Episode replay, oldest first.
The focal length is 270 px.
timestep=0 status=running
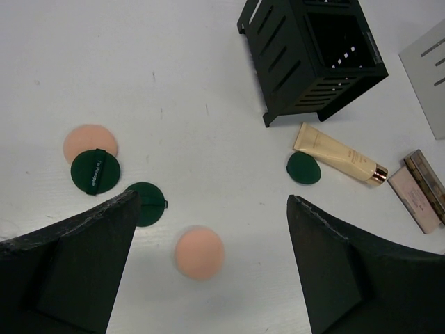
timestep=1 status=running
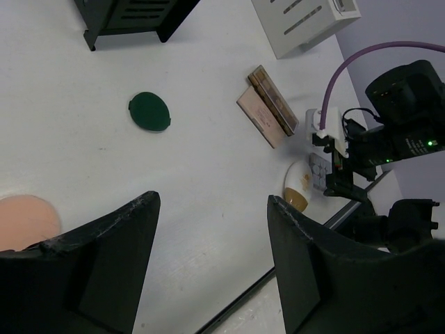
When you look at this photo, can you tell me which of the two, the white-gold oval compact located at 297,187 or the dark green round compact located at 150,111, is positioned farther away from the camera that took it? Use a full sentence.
Comparing the dark green round compact located at 150,111 and the white-gold oval compact located at 297,187, the more distant object is the white-gold oval compact.
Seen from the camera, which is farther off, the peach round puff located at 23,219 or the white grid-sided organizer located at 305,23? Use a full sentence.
Of the peach round puff located at 23,219 and the white grid-sided organizer located at 305,23, the one sitting further away is the white grid-sided organizer.
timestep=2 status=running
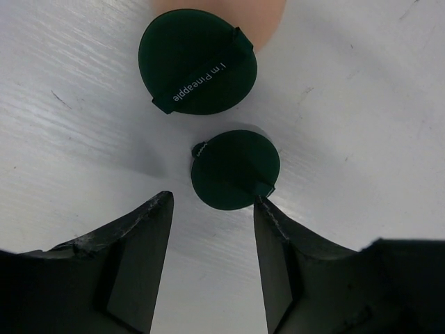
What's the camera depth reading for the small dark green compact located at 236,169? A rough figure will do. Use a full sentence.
Along the camera's viewing axis, the small dark green compact located at 236,169 is 16cm out.
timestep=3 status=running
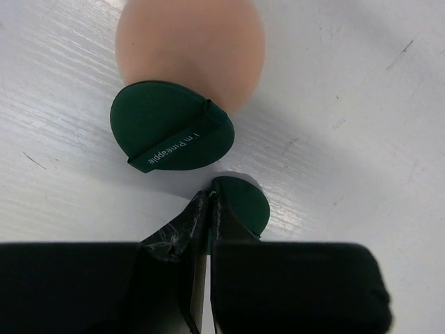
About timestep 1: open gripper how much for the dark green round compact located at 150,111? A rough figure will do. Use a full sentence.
In reality, the dark green round compact located at 150,111 is 5cm wide.
